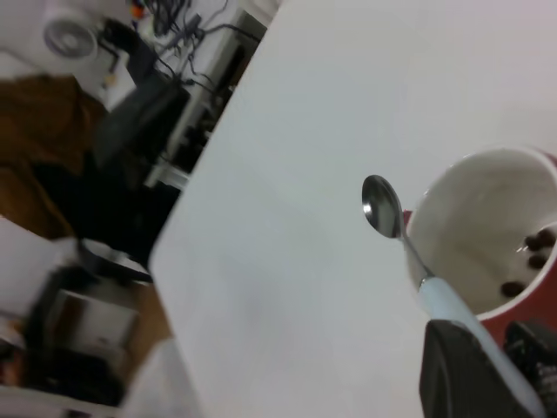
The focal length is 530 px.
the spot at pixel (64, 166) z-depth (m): 1.925
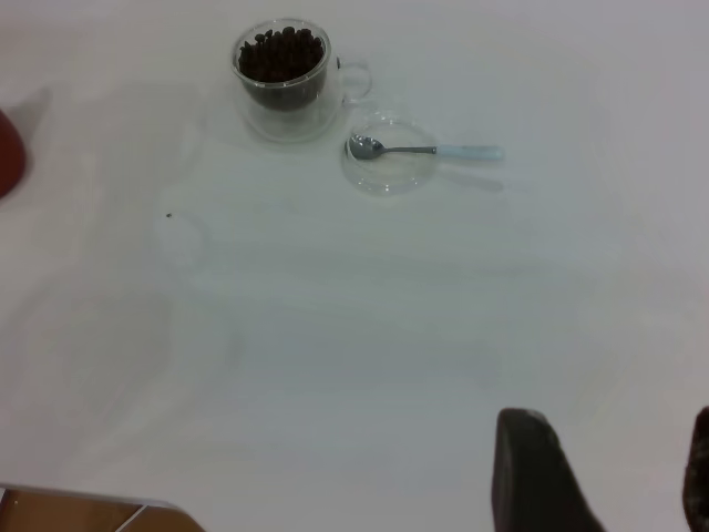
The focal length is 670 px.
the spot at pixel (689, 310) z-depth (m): 0.508
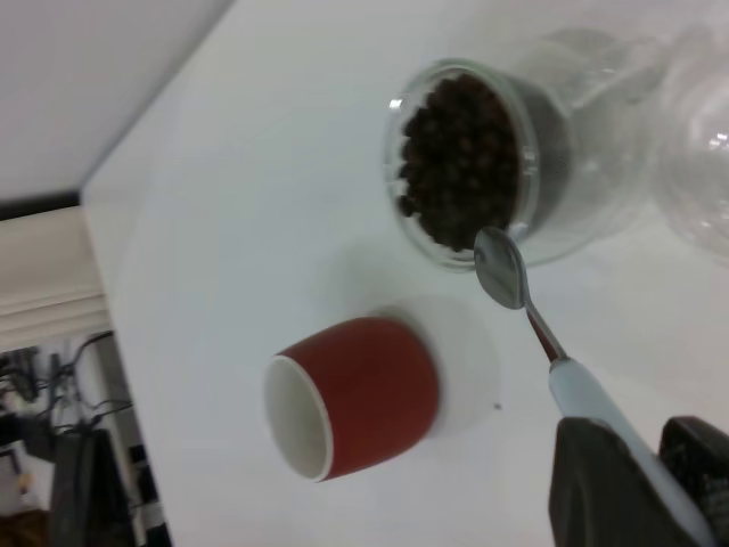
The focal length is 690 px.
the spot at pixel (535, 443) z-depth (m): 0.387
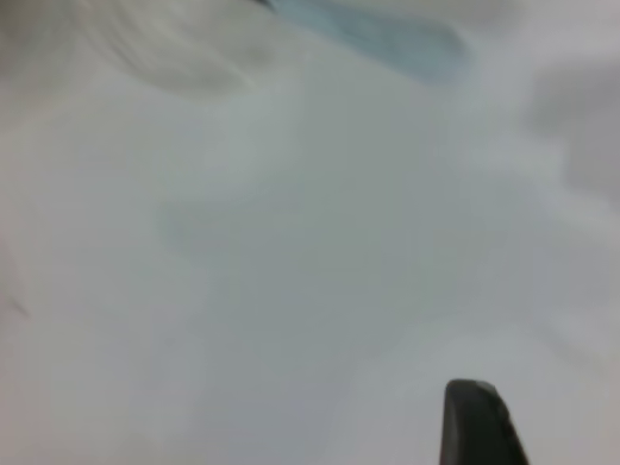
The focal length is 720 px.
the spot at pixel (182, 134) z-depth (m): 0.266
